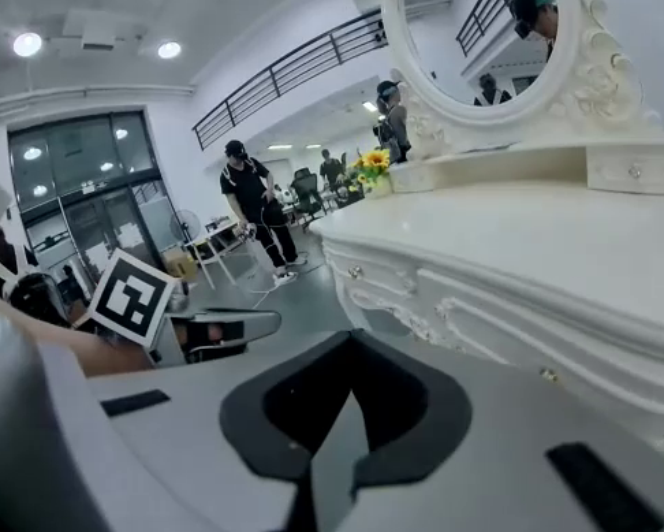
- the spot at pixel x=242, y=71 range from camera: 3.4 m.
- camera proximity the spot at pixel x=264, y=99 vs the spot at pixel x=338, y=255: The spot at pixel x=338, y=255.
- the spot at pixel x=269, y=60 distance from lens: 3.1 m.
